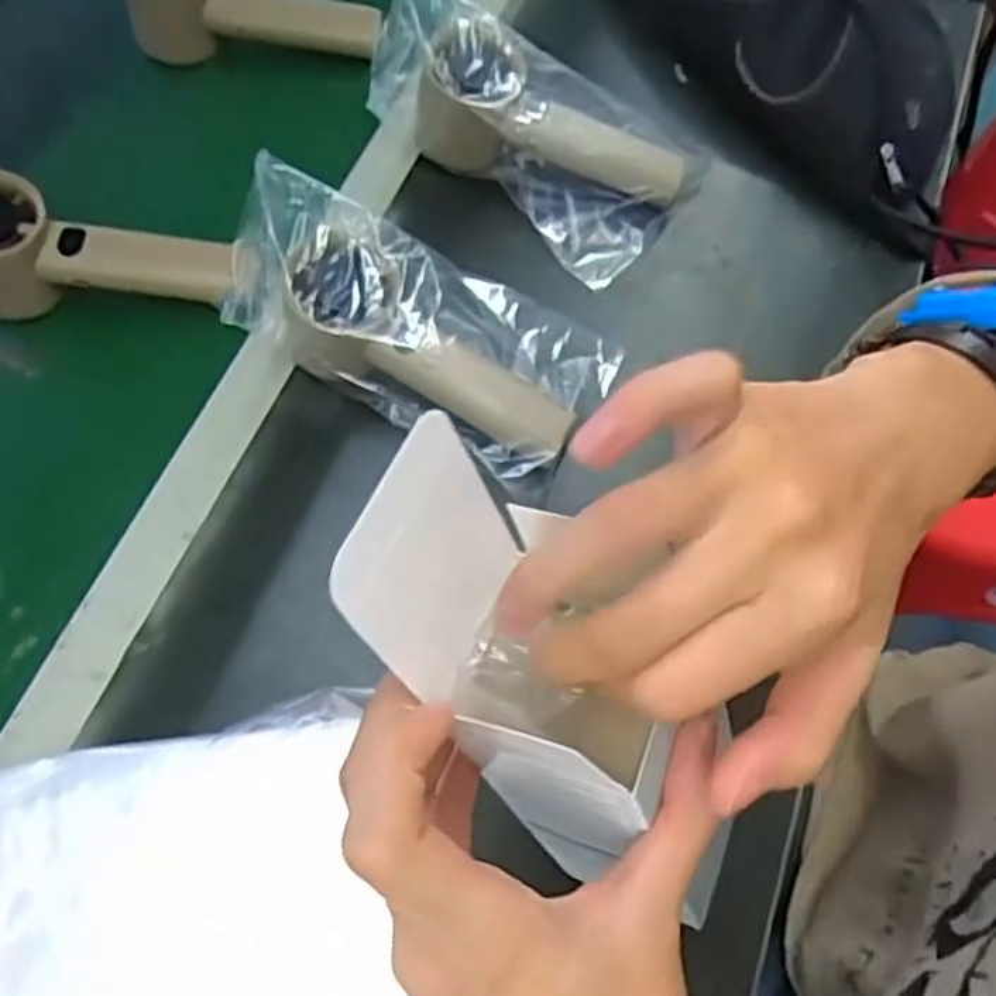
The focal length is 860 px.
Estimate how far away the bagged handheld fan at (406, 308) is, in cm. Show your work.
Edges: (246, 200), (601, 400)
Actual size ≈ 20.9 cm
Apparent size = √((601 − 246)² + (400 − 200)²) = 407 px
Depth = focal length × actual size / apparent size = 860 × 20.9 / 407 = 44.2 cm
